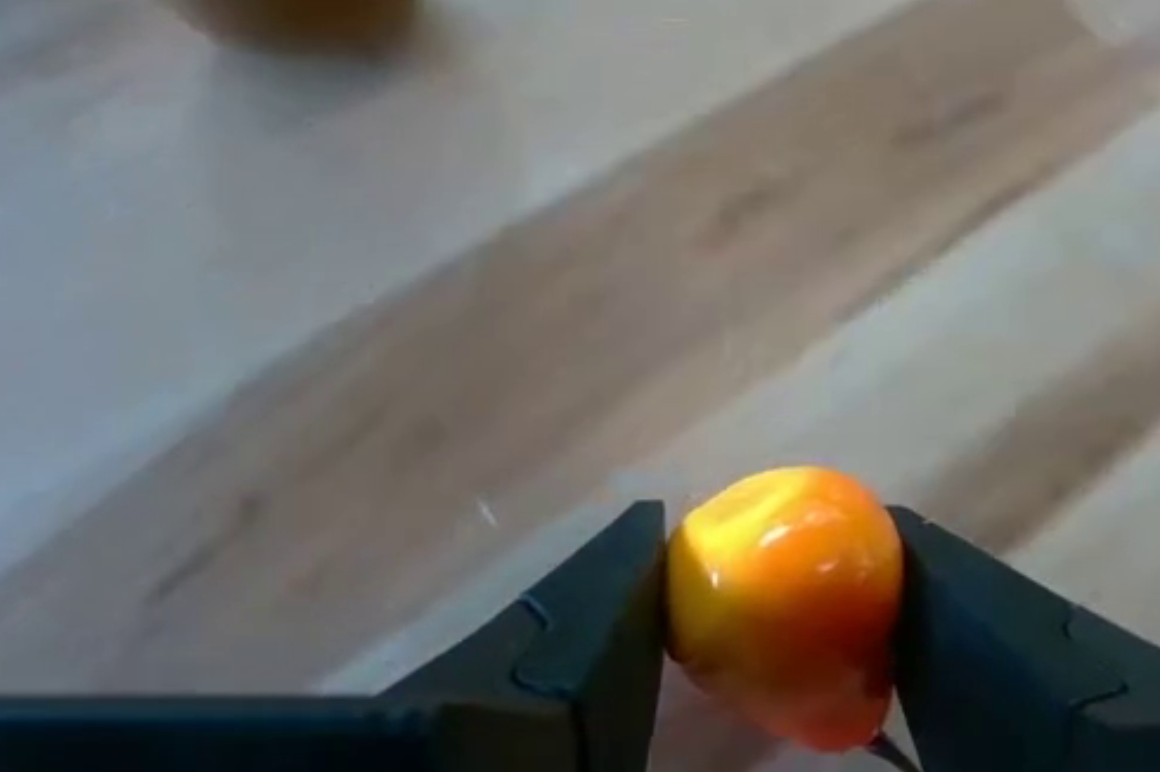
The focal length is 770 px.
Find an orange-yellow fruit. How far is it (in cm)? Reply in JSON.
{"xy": [787, 557], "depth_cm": 8.1}
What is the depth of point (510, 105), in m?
0.128
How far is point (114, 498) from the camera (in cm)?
10.4
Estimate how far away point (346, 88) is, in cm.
12.6
